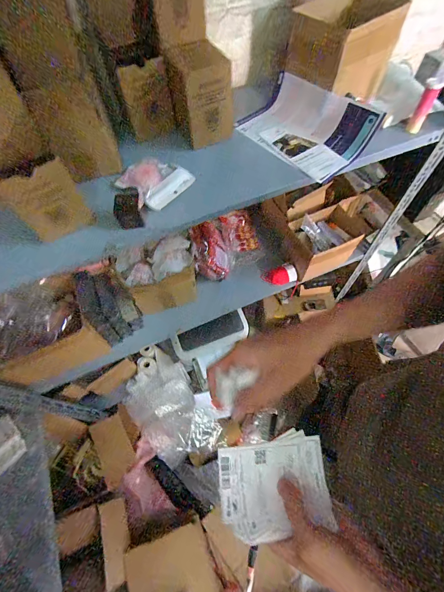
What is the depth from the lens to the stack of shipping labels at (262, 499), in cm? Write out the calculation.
Edge pixels: (220, 499), (325, 477)
Real size across the line of sight ≈ 12.6 cm
Apparent size = √((325 − 220)² + (499 − 477)²) = 107 px
Focal length ≈ 280 px
Depth = focal length × real size / apparent size = 280 × 12.6 / 107 = 33.0 cm
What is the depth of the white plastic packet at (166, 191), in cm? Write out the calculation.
Edge pixels: (148, 208), (188, 171)
Real size across the line of sight ≈ 11.7 cm
Apparent size = √((188 − 148)² + (208 − 171)²) = 54 px
Depth = focal length × real size / apparent size = 280 × 11.7 / 54 = 60.7 cm
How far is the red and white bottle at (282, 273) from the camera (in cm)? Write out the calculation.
Edge pixels: (264, 280), (296, 271)
Real size across the line of sight ≈ 12.9 cm
Apparent size = √((296 − 264)² + (280 − 271)²) = 33 px
Depth = focal length × real size / apparent size = 280 × 12.9 / 33 = 109.5 cm
